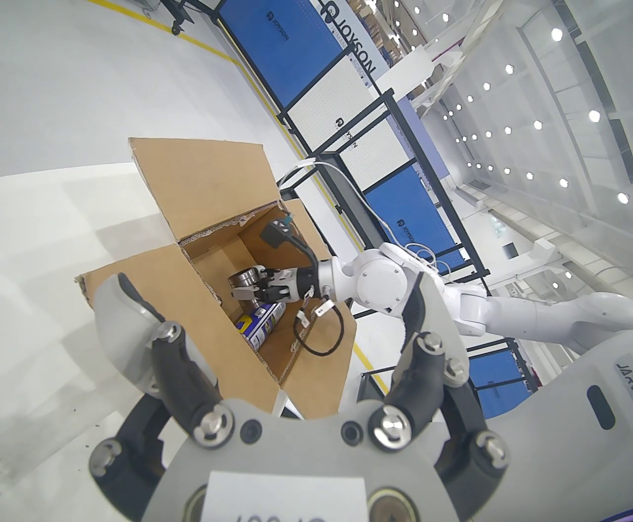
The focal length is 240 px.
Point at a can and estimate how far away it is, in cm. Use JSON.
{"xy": [255, 325], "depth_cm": 44.5}
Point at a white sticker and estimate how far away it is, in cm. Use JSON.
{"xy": [236, 497], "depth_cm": 4.6}
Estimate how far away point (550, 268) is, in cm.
408.9
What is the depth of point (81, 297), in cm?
30.6
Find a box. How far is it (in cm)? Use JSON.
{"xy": [216, 195], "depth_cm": 34.8}
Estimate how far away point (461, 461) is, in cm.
6.2
